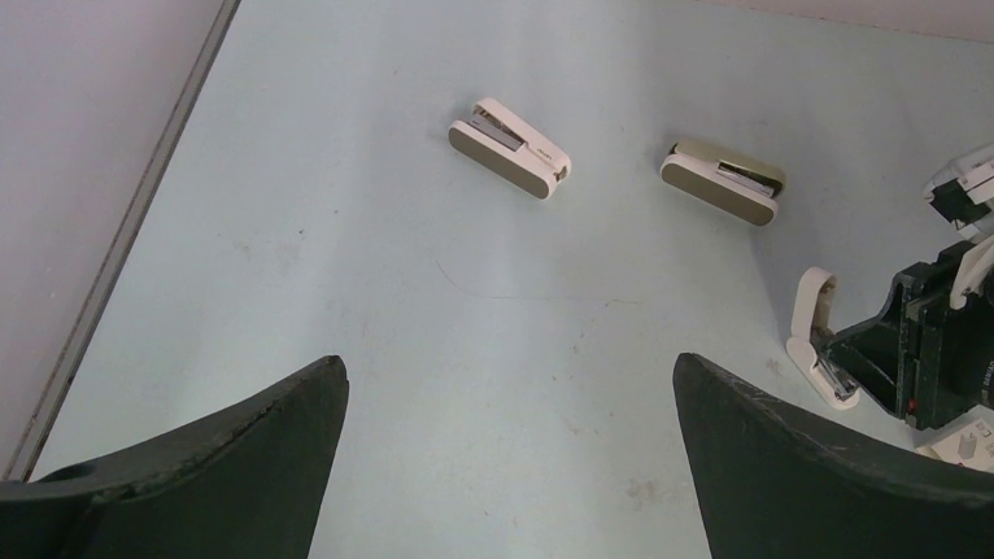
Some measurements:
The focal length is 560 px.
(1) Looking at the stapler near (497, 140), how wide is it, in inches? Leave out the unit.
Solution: 1.9
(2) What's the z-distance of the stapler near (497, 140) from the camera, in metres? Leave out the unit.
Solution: 0.471
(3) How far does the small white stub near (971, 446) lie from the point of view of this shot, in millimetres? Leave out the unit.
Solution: 402
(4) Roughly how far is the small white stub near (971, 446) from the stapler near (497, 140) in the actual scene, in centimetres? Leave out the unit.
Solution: 42.9
